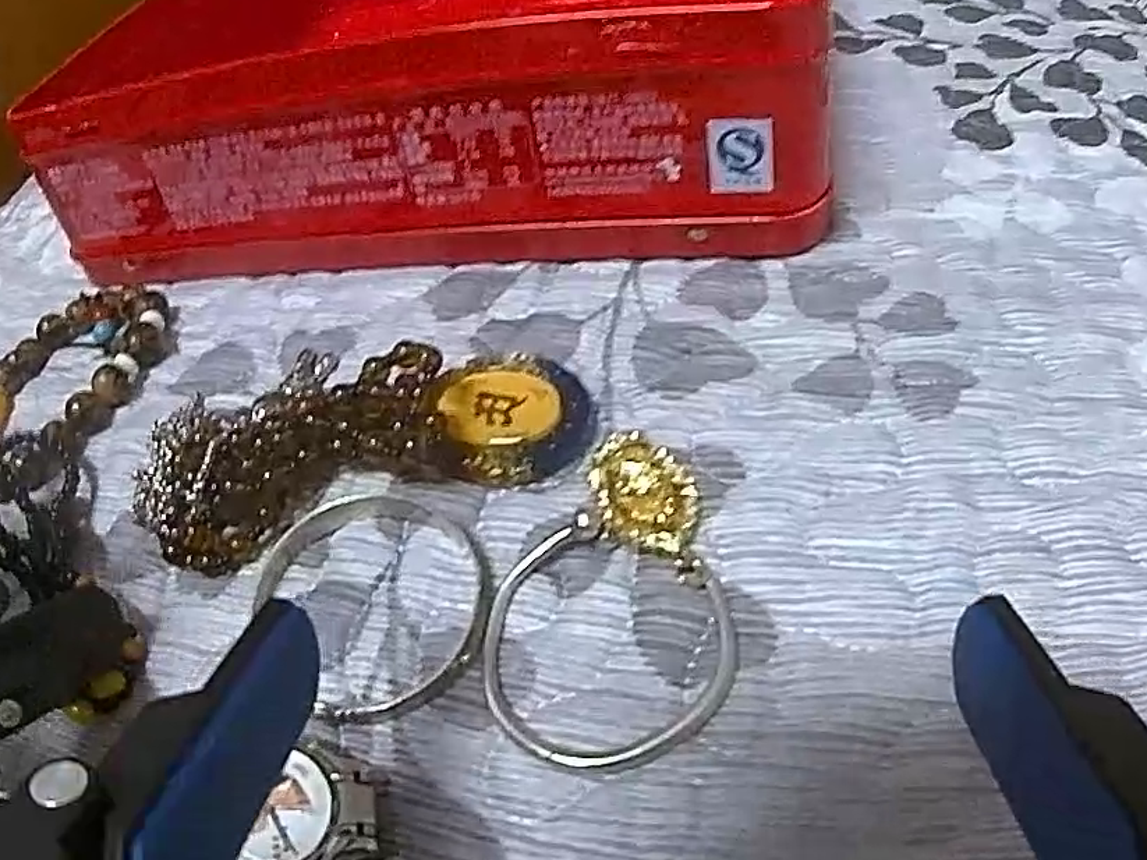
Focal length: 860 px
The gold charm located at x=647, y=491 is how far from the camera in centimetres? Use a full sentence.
The camera sees the gold charm located at x=647, y=491 at a depth of 16.3 centimetres.
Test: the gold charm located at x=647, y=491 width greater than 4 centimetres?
no
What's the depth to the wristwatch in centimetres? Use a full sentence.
The distance from the camera to the wristwatch is 11.6 centimetres.
